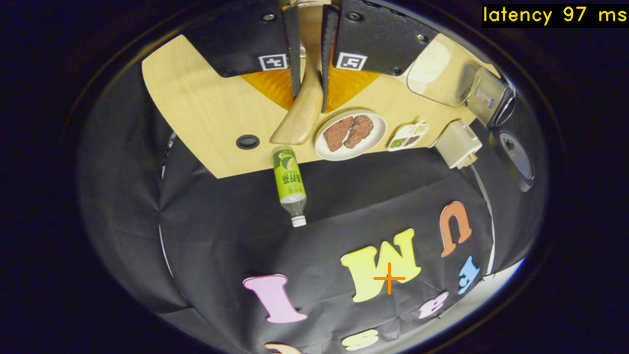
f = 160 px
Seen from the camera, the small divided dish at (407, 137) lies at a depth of forty-eight centimetres.
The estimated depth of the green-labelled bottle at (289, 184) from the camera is thirty-four centimetres.
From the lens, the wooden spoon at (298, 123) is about eleven centimetres away.
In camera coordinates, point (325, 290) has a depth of forty-three centimetres.
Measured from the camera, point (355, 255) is fifty-one centimetres away.
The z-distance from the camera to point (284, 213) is fifty-five centimetres.
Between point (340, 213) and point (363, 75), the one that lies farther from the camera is point (340, 213).
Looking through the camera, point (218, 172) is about forty-one centimetres away.
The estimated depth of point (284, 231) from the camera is fifty-one centimetres.
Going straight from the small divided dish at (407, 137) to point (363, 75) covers fifty centimetres.
